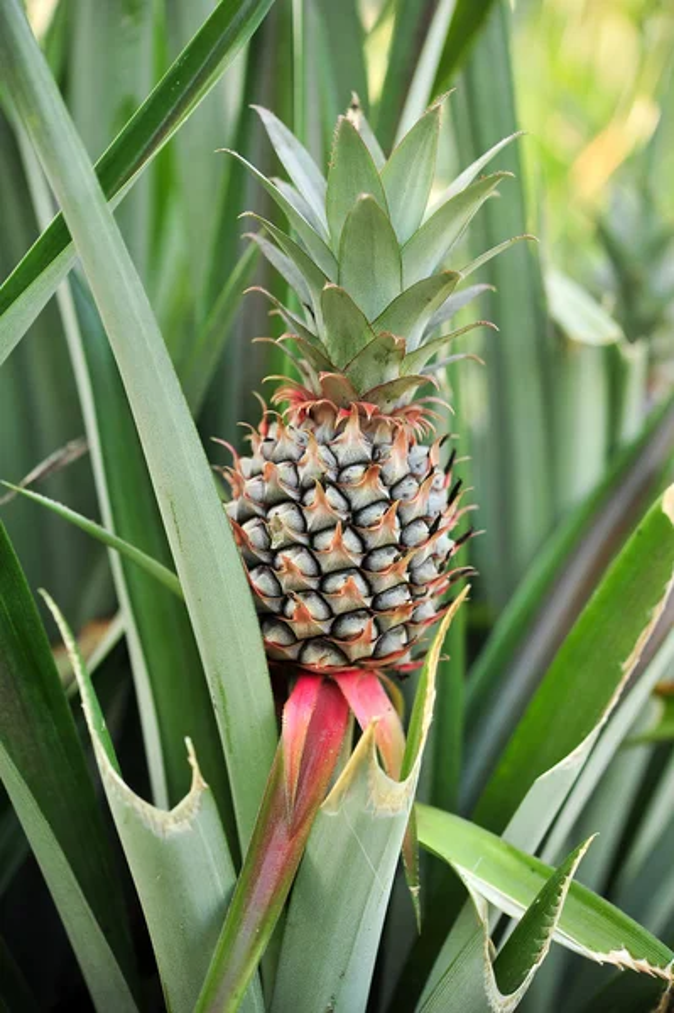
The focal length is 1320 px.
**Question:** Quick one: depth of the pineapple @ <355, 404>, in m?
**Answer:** 0.588 m

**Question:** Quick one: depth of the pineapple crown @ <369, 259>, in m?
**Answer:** 0.586 m

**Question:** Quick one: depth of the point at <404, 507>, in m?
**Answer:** 0.597 m

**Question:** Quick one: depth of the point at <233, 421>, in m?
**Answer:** 0.788 m

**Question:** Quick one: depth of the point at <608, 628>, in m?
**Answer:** 0.666 m

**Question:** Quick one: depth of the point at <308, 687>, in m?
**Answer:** 0.610 m

